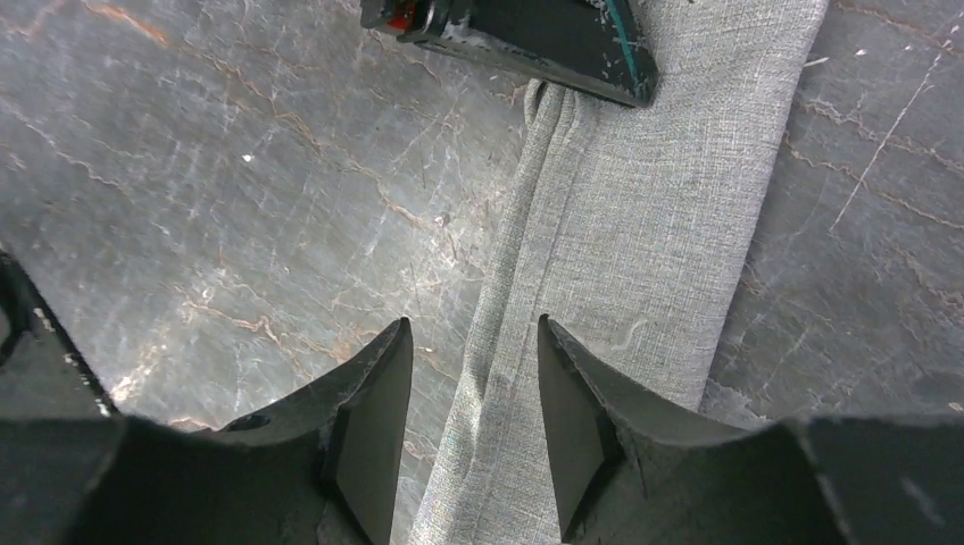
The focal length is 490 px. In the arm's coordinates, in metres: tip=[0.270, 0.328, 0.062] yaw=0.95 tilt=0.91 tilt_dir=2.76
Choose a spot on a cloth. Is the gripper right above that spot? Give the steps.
Cloth: pixel (628, 226)
Where the gripper would land: (507, 316)
Error right in the image ≈ 0.044 m
Error up in the image ≈ 0.034 m
Image right, in the arm's axes = (cos(yaw), sin(yaw)) = (cos(0.95), sin(0.95)) = (0.582, 0.813)
Image up, in the arm's axes = (-sin(yaw), cos(yaw)) = (-0.813, 0.582)
Move = error right × image right + error up × image up = 0.044 × (0.582, 0.813) + 0.034 × (-0.813, 0.582) = (-0.002, 0.056) m
New position = tip + move = (0.270, 0.328) + (-0.002, 0.056) = (0.268, 0.384) m
Distance to move = √((-0.002)² + 0.056²) = 0.056 m
Lined up (within 0.02 m)? 0.056 ≥ 0.02, so no
